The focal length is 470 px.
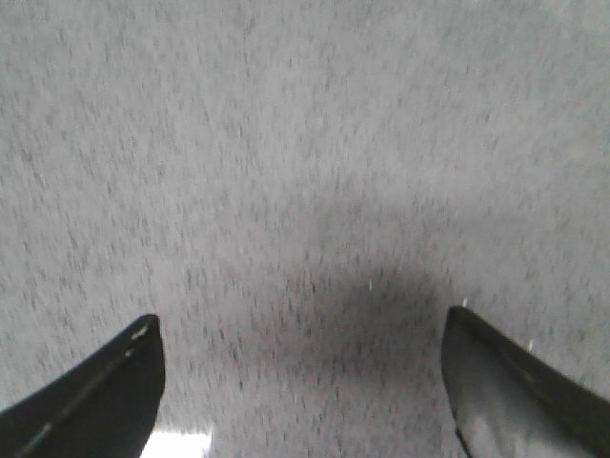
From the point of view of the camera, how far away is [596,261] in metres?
0.312

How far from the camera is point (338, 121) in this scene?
1.032ft

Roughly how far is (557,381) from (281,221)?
0.219 m

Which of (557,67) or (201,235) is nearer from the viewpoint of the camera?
(201,235)

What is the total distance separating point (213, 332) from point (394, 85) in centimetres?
20.4

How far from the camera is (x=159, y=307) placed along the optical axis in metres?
0.267

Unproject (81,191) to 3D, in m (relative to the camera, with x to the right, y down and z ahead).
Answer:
(-0.130, -0.016, 0.279)

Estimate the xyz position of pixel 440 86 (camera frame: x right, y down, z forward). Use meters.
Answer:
(0.098, -0.093, 0.333)

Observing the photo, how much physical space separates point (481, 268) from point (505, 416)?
229 millimetres

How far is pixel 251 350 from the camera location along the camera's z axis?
0.267 m

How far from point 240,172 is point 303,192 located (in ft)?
0.137

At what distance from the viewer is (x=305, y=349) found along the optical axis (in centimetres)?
27.2

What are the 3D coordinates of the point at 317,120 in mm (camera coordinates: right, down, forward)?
(11, -65, 313)

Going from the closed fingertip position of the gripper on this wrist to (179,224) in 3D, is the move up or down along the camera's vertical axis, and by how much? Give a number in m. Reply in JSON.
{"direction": "up", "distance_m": 0.028}

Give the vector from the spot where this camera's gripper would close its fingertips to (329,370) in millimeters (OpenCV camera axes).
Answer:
(13, 56, 154)

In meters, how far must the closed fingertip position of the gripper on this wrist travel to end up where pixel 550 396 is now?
0.055

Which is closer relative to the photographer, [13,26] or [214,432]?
[214,432]

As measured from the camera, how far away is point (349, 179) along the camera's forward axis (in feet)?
0.999

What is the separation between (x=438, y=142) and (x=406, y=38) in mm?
82

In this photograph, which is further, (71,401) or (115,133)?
(115,133)

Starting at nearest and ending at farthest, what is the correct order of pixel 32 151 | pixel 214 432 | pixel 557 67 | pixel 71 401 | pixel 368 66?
pixel 71 401 < pixel 214 432 < pixel 32 151 < pixel 368 66 < pixel 557 67

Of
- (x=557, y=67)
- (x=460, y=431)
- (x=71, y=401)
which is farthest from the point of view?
(x=557, y=67)

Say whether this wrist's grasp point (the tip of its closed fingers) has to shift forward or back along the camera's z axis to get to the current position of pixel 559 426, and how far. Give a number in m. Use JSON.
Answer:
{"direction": "back", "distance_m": 0.049}

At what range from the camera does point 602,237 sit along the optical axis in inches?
12.52

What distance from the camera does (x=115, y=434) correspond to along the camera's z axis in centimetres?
8.7

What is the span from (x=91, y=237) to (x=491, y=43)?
306mm

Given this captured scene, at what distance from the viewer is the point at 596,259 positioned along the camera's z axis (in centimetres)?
31.3
